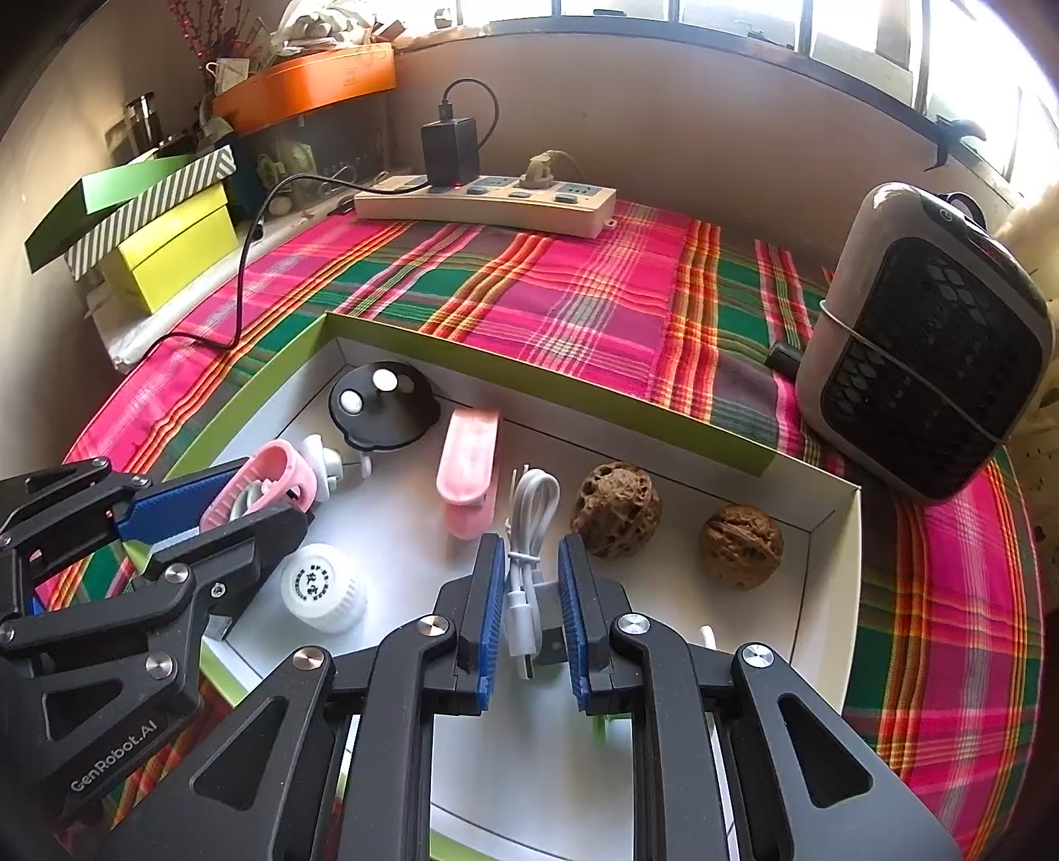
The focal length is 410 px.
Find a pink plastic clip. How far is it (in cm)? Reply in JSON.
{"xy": [464, 470], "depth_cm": 12.7}
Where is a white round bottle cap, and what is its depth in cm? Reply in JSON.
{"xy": [322, 587], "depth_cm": 10.8}
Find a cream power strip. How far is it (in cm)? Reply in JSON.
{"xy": [564, 207], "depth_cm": 27.4}
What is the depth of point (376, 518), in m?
0.144
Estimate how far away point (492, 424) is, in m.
0.141
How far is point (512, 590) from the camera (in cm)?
11.0
